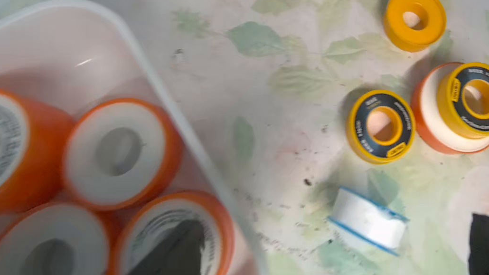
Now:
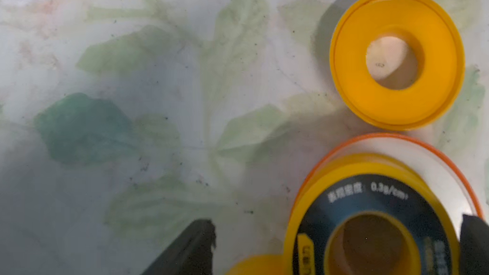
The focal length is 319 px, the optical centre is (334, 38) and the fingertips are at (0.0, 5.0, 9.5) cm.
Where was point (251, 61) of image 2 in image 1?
[342, 15]
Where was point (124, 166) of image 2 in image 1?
[277, 58]
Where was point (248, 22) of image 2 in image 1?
out of view
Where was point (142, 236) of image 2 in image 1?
[288, 92]
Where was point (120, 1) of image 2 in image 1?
out of view
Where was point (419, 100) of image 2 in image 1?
[427, 35]
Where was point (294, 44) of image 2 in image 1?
[363, 10]
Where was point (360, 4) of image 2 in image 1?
out of view
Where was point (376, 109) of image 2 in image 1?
[409, 38]
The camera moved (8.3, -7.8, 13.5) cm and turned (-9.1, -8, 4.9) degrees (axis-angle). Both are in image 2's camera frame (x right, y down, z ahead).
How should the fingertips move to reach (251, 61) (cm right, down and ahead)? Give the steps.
Match in image 1: (342, 15)
Lens distortion: small
Corrected for the turn = (342, 15) rotated by (9.1, 8, -4.9) degrees = (384, -40)
Shift in x = 384 − 251 = 133 px
Pixels from centre = 384 − 334 = 50 px
Depth = (focal length × move right − pixels from centre × move ahead) ÷ shift = (319 × 8.3 − 50 × 13.5) ÷ 133 = (2647.7 − 675) ÷ 133 = 1972.7 ÷ 133 = 14.8 cm
Right of the camera = (x − centre x) × depth ÷ focal length = (251 − 334) × 14.8 ÷ 319 = -3.9 cm
Down from the camera = (y − centre y) × depth ÷ focal length = (61 − 38) × 14.8 ÷ 319 = 1.1 cm
Offset = (right, down, depth) − fingertips = (-3.9, 1.1, 14.8) − (0.0, 5.0, 9.5) = (-3.9, -3.9, 5.3) cm
Between the fingers? no
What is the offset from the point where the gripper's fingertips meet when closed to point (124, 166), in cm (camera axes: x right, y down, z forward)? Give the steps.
Match in image 1: (277, 58)
Lens distortion: small
Corrected for the turn = (277, 58) rotated by (9.1, 8, -4.9) degrees = (322, 10)
Shift in x = 322 − 124 = 198 px
Pixels from centre = 322 − 334 = -12 px
Depth = (focal length × move right − pixels from centre × move ahead) ÷ shift = (319 × 8.3 − (-12) × 13.5) ÷ 198 = (2647.7 − (-162)) ÷ 198 = 2809.7 ÷ 198 = 14.2 cm
Right of the camera ≈ -9.3 cm
Down from the camera ≈ 5.3 cm
Offset = (right, down, depth) − fingertips = (-9.3, 5.3, 14.2) − (0.0, 5.0, 9.5) = (-9.3, 0.3, 4.7) cm
Between the fingers? no
